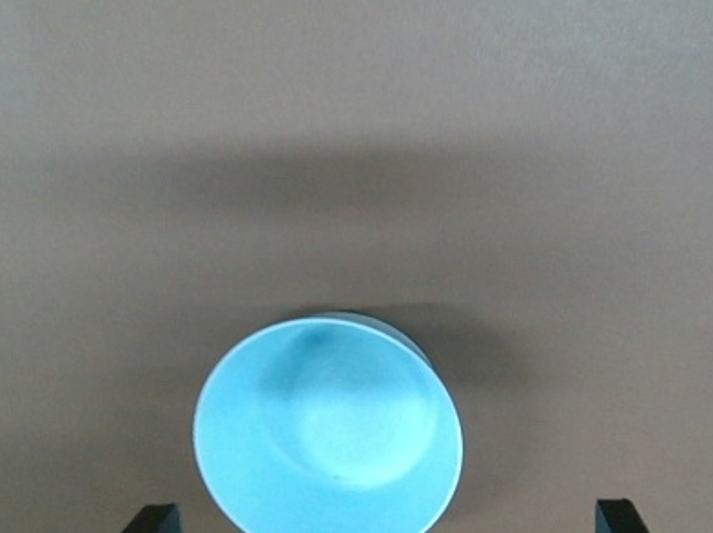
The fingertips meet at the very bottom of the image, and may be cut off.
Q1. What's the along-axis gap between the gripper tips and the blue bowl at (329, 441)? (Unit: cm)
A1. 18.7 cm from the fingertips.

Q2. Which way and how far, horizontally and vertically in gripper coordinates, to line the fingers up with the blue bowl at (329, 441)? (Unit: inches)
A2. Go 1.6 in left and 2.1 in down.

